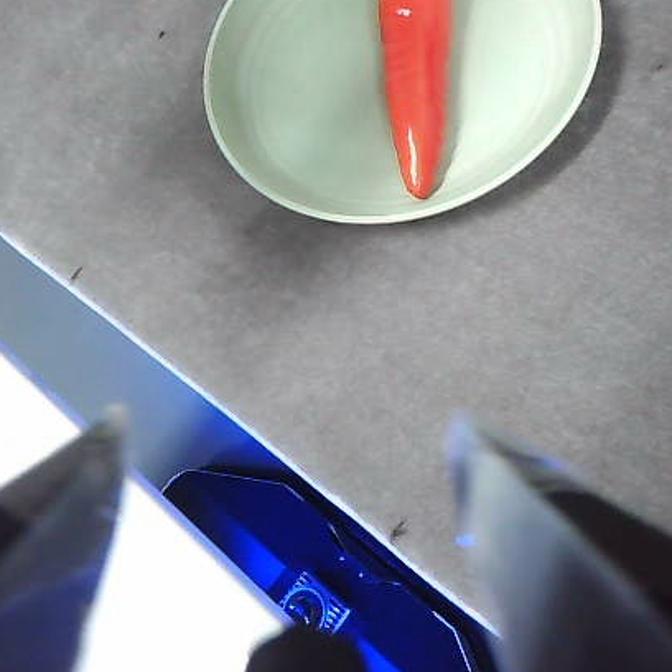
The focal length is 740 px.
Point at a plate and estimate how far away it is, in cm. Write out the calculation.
Pixel: (297, 111)
Edge pixels: (205, 72), (600, 50)
Size in pixels = sqrt((600 - 205)^2 + (72 - 50)^2) = 396 px
Actual size ≈ 19.6 cm
Depth = focal length * actual size / size in pixels = 740 * 19.6 / 396 = 36.6 cm
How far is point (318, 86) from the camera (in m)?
0.403
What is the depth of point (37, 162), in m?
0.441
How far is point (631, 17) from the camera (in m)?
0.367
